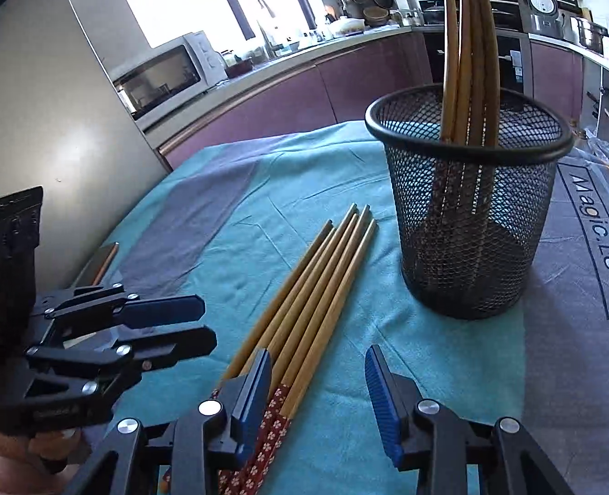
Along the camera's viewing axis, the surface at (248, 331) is 0.172 meters out.
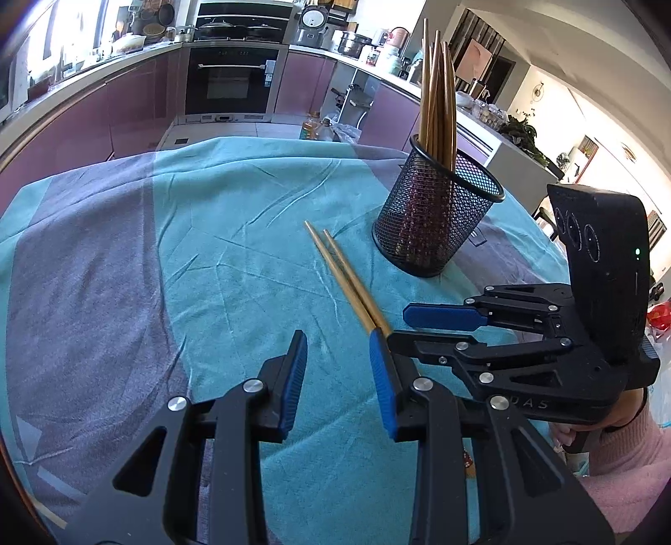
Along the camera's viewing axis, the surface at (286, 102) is 1.927 meters out.
